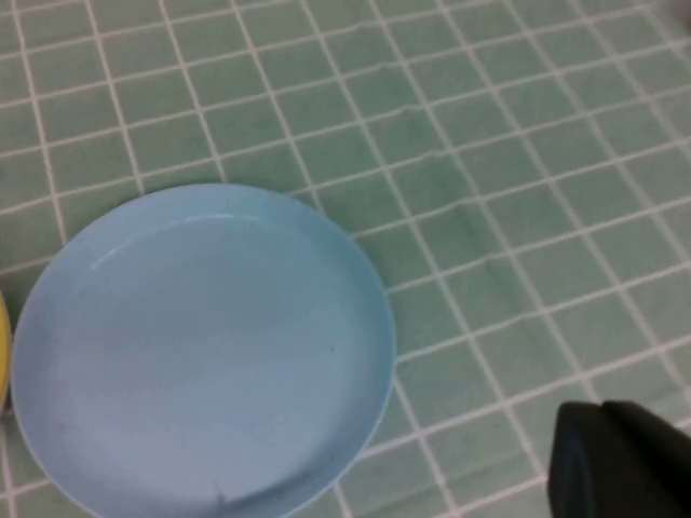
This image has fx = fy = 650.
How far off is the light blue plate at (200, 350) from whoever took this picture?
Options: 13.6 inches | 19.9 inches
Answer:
13.6 inches
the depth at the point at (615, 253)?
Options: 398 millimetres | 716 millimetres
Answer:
398 millimetres
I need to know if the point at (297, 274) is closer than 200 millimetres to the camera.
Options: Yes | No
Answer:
No
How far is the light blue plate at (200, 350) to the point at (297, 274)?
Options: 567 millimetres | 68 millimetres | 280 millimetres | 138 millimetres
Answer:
68 millimetres
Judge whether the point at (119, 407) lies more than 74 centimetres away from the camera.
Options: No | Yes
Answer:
No
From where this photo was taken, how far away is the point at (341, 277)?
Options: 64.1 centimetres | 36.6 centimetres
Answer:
36.6 centimetres
